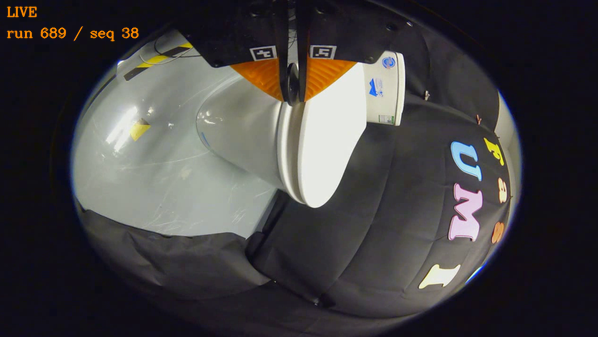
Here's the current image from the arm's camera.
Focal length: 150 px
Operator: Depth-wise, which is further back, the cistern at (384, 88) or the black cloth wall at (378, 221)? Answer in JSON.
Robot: {"value": "black cloth wall"}
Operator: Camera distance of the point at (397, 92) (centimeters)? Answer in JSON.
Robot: {"value_cm": 39}
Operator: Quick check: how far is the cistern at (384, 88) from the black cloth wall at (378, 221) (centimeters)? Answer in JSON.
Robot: {"value_cm": 70}
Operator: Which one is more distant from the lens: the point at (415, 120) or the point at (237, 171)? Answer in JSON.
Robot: {"value": "point at (415, 120)"}
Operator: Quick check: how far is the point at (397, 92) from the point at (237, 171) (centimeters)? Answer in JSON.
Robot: {"value_cm": 80}
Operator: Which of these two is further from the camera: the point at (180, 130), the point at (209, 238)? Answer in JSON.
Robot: {"value": "point at (209, 238)"}
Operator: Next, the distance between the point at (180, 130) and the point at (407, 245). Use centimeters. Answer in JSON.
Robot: {"value_cm": 114}
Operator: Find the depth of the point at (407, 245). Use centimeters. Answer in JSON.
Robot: {"value_cm": 51}
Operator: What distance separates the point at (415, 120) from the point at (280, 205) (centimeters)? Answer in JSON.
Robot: {"value_cm": 132}
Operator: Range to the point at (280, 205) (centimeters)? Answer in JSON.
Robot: {"value_cm": 102}
